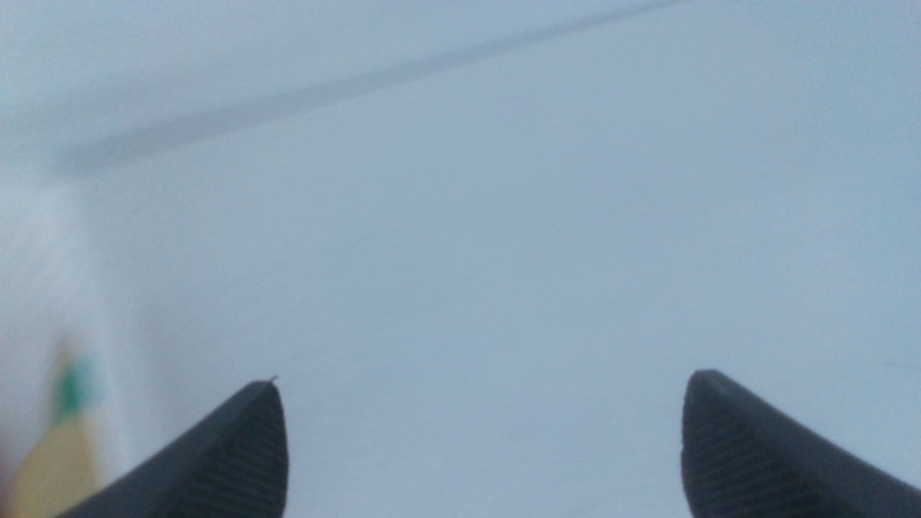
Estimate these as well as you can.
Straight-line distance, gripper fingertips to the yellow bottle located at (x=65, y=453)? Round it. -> 38 cm
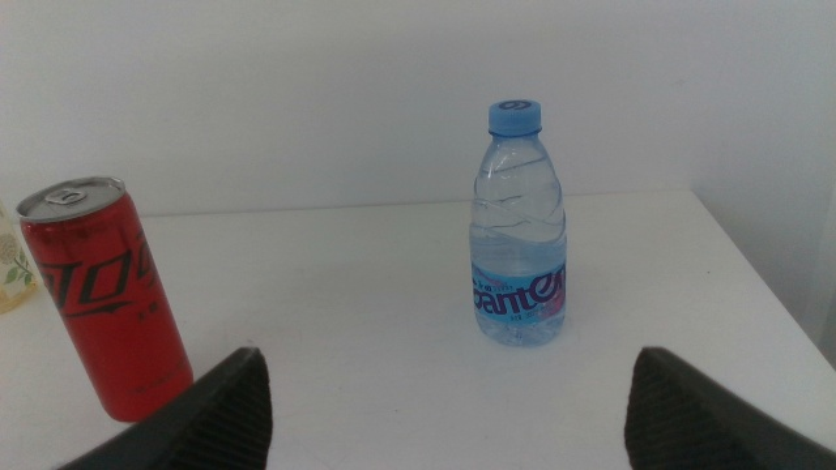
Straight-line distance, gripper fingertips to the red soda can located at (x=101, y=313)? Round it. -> 28 cm
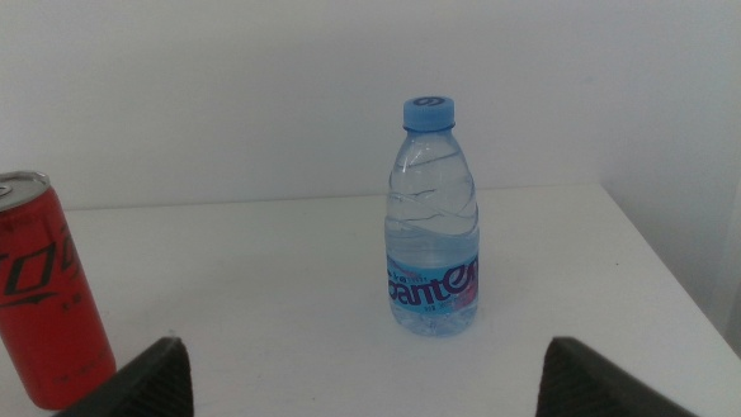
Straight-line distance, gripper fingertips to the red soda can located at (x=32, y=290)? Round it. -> 27 cm
